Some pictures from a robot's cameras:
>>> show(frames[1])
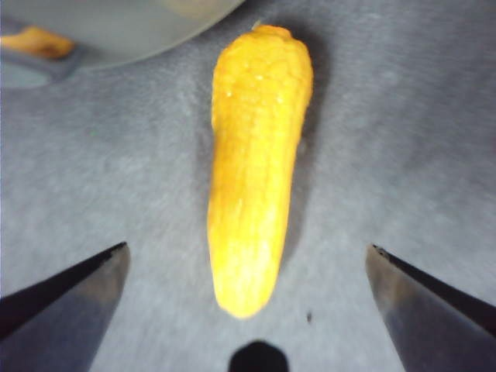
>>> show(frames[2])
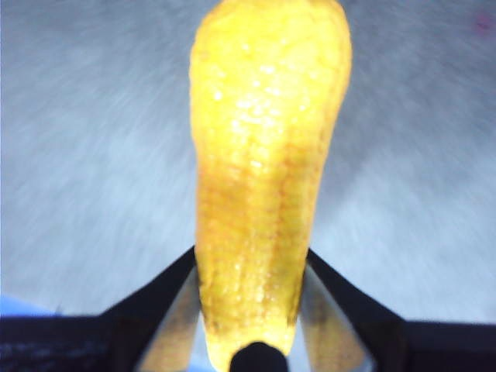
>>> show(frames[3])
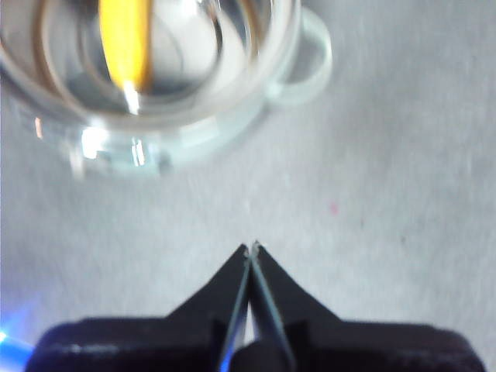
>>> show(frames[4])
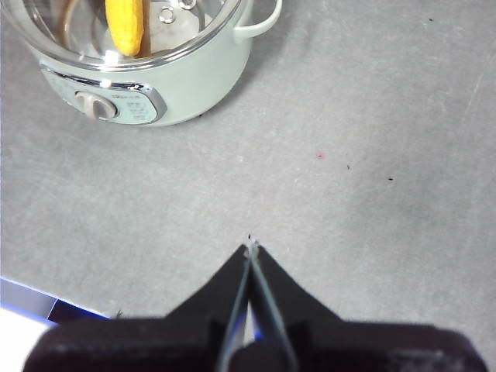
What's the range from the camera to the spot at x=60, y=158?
approx. 0.424 m
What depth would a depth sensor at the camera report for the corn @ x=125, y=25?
approx. 0.376 m
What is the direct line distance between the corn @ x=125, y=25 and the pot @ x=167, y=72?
approx. 0.104 m
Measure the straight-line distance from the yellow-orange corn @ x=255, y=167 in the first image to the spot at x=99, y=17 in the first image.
approx. 0.076 m
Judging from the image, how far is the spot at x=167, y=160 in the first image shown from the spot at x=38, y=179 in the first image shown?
approx. 0.075 m
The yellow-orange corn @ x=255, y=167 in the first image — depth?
approx. 0.146 m
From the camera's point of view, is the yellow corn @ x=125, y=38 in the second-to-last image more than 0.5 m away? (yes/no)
no
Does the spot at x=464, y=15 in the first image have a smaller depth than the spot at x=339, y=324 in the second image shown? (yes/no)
no
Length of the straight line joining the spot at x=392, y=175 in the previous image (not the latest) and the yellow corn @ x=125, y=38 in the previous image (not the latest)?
approx. 0.312 m
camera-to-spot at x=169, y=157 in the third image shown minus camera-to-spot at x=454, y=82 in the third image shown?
approx. -0.138 m
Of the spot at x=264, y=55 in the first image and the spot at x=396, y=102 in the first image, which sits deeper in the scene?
the spot at x=396, y=102 in the first image
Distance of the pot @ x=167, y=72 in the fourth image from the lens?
approx. 0.323 m
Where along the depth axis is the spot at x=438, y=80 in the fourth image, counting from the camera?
approx. 0.466 m
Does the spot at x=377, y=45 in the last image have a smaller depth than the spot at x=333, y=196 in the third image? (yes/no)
no
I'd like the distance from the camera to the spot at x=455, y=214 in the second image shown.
approx. 0.204 m
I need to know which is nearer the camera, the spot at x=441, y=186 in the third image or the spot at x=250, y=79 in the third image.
the spot at x=250, y=79 in the third image
